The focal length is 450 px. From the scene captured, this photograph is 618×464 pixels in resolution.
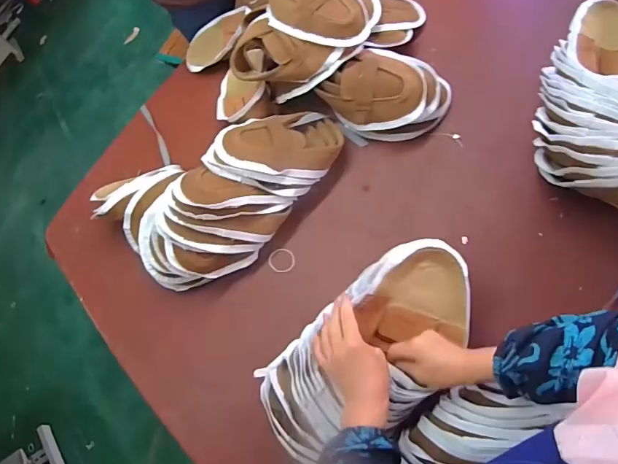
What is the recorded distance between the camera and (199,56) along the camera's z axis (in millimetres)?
1021

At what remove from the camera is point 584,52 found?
2.082 feet

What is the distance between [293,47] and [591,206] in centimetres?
60.3

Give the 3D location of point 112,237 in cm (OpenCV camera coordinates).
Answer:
(-43.3, 1.8, 92.5)

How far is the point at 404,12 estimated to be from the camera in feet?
2.86

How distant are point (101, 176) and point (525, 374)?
3.230 feet

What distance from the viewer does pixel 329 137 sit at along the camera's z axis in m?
0.83

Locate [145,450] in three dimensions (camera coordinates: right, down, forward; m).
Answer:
(-0.649, 0.889, 1.566)

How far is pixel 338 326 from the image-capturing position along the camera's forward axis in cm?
60.8

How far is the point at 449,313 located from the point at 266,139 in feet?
1.44

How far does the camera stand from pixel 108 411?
1.65 metres

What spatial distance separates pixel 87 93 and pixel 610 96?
2304mm

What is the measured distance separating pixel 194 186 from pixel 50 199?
1764 millimetres

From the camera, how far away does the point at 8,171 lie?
7.181 ft

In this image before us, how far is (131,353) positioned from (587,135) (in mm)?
956

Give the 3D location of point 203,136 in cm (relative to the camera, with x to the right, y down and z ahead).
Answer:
(-23.2, -20.6, 94.9)

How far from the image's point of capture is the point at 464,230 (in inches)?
29.26

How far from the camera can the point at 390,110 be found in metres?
0.78
